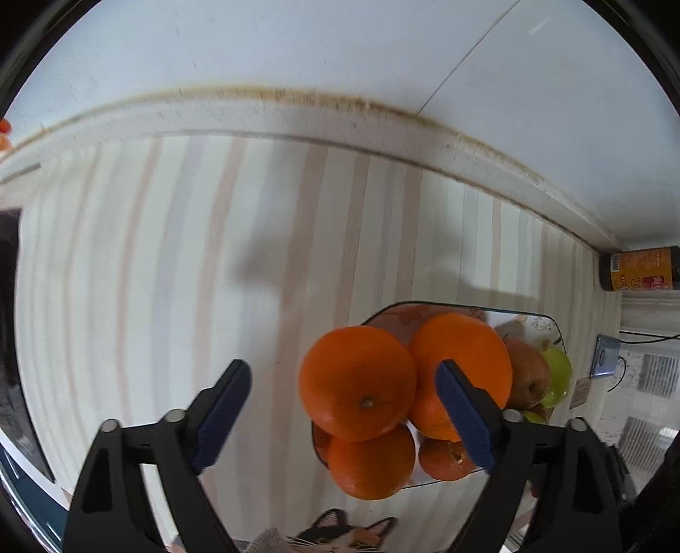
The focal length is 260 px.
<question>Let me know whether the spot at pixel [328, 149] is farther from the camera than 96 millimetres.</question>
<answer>Yes.</answer>
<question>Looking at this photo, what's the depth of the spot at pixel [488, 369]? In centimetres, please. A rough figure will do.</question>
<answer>Maybe 12 centimetres.</answer>
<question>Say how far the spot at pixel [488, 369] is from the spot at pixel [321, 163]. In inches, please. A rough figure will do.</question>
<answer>7 inches or so.</answer>
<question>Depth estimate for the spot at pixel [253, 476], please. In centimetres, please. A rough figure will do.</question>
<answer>17 centimetres, roughly.</answer>
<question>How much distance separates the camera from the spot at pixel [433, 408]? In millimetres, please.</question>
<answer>It's about 128 millimetres away.</answer>
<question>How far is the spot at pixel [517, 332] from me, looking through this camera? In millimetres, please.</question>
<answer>Roughly 202 millimetres.</answer>
